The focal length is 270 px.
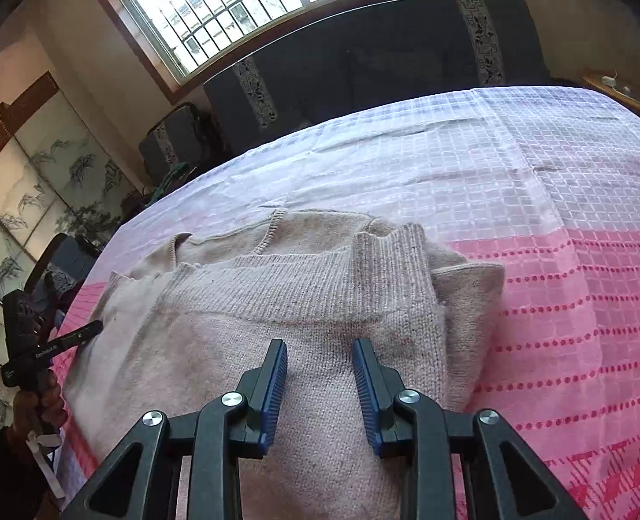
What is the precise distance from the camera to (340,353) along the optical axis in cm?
10.9

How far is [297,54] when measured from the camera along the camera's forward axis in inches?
36.68

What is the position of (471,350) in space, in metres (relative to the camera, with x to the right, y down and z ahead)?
(0.065, 0.037, 0.099)

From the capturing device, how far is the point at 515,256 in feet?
0.43

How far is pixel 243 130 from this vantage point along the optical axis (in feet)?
4.11

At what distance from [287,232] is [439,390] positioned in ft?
0.56

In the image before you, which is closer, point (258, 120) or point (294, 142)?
point (294, 142)

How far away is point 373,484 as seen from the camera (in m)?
0.07

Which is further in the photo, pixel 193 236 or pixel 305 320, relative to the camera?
pixel 193 236

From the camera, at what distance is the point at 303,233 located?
21.1 centimetres

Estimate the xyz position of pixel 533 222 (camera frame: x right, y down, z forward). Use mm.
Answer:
(140, -28, 138)

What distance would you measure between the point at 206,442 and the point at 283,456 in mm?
42

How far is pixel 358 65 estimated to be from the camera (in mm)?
857

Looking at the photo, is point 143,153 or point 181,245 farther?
point 143,153

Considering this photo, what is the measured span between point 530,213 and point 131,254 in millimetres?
592

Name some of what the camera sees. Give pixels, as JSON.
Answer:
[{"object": "tablecloth", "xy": [564, 286]}, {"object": "painted folding screen", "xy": [22, 189]}]

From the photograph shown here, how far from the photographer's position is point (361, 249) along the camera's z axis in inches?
5.88

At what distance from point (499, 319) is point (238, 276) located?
159 mm
